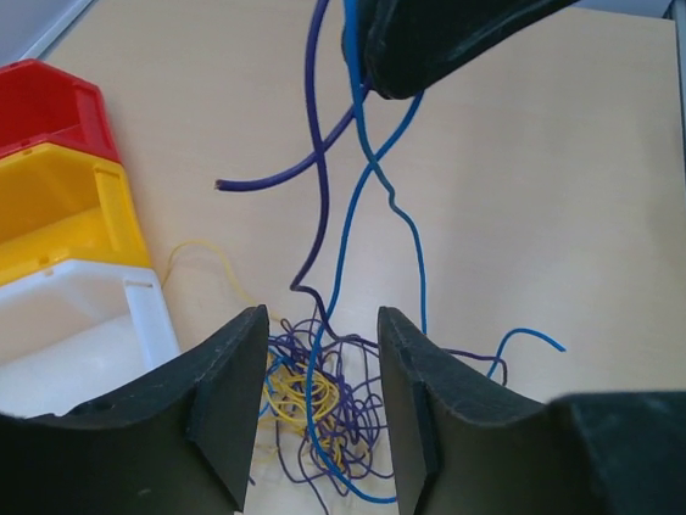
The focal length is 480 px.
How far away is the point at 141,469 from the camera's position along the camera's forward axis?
60 millimetres

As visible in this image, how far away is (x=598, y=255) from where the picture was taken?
1.325 feet

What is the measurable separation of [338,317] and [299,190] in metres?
0.135

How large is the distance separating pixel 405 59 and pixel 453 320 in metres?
0.312

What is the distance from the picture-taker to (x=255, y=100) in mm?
512

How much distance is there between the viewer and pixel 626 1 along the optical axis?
57.9 cm

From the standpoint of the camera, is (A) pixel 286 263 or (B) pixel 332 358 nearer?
(B) pixel 332 358

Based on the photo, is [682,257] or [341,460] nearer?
[341,460]

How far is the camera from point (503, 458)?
4.6 cm

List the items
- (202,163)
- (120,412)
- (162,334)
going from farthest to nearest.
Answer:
(202,163), (162,334), (120,412)

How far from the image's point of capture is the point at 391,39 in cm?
8.6

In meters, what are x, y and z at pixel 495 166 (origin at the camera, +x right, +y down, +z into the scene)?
(0.146, -0.087, 0.457)

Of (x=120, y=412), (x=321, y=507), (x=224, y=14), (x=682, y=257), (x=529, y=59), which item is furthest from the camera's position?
(x=224, y=14)

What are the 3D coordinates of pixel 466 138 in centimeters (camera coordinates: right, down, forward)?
(12.2, -11.9, 47.6)

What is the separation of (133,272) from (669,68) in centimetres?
57.9

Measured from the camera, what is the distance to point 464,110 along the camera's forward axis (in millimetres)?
496

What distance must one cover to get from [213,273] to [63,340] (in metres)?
0.127

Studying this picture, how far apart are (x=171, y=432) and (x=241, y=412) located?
4.8 centimetres

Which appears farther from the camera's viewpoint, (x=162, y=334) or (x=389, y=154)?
(x=389, y=154)

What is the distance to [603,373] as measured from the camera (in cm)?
35.3

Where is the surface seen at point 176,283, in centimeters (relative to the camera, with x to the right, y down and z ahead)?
(-14.2, 2.2, 40.3)

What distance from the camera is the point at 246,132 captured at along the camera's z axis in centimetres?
49.0

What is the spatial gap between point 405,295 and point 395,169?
13.3 cm
